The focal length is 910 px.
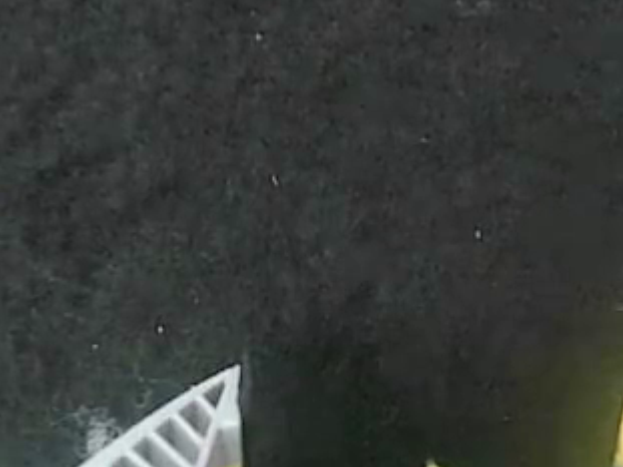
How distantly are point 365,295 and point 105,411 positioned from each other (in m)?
0.045

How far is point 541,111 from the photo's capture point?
0.156 metres

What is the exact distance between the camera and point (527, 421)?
14.5 cm

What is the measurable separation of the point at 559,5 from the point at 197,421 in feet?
0.317

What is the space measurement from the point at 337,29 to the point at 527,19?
3.3cm

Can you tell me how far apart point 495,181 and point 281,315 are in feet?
0.140

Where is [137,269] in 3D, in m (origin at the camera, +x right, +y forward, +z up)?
(-0.028, 0.146, -0.006)

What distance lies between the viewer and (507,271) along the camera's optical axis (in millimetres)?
150

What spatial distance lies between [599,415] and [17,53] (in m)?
0.112

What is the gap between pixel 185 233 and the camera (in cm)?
14.8

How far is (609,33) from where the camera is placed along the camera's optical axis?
0.160m

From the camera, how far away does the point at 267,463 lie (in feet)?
0.464

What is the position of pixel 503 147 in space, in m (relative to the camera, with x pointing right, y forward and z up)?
(0.033, 0.154, 0.015)

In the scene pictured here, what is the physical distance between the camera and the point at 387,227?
0.150 metres

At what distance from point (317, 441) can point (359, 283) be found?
0.026 m

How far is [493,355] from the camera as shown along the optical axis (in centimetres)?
14.7

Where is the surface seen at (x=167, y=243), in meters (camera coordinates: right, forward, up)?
(-0.023, 0.147, -0.002)

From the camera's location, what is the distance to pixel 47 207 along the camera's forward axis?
0.147m
